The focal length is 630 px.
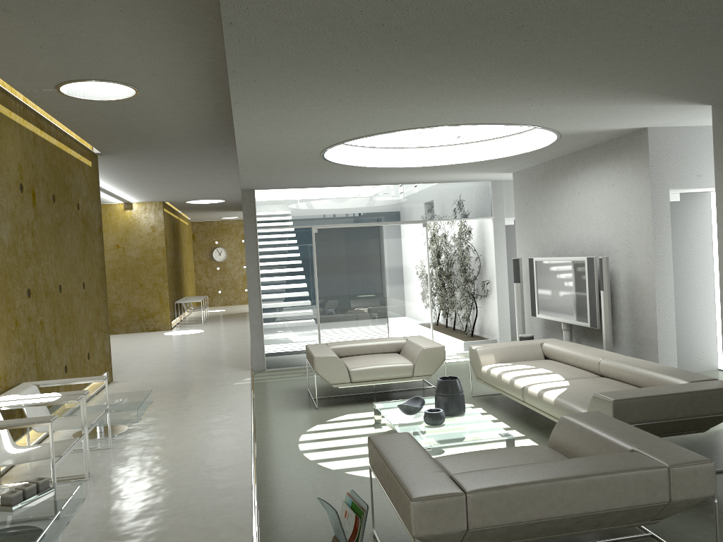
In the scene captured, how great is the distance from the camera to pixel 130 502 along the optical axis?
4370 mm

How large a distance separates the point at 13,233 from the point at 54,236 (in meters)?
1.23

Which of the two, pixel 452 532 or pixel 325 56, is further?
pixel 325 56

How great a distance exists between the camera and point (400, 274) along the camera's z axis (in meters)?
9.66

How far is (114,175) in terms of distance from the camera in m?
11.1

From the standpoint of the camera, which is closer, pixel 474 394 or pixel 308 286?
pixel 474 394

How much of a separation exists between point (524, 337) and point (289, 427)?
11.7 ft

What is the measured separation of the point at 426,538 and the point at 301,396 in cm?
485

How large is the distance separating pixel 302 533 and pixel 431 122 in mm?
3310

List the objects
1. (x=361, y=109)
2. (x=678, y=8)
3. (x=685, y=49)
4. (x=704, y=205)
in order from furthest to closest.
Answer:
(x=704, y=205), (x=361, y=109), (x=685, y=49), (x=678, y=8)

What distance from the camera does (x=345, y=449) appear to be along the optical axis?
5.27 m

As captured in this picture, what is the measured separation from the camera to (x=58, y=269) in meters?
6.91

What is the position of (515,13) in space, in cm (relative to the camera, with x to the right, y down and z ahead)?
(71, -119, 290)

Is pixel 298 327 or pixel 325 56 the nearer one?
pixel 325 56

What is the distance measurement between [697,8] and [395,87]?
1760 millimetres

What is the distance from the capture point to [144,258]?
1587 centimetres

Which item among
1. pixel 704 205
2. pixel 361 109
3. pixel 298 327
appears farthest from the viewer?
pixel 298 327

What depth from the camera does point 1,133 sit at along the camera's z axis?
5511mm

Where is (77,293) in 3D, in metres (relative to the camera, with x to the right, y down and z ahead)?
(-3.45, 0.28, 7.61)

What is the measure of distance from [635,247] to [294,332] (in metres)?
5.02

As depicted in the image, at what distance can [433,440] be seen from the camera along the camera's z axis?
4.72 meters

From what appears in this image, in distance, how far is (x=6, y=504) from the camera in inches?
139

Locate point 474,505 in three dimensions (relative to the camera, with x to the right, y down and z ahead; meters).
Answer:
(0.49, 1.02, 2.71)
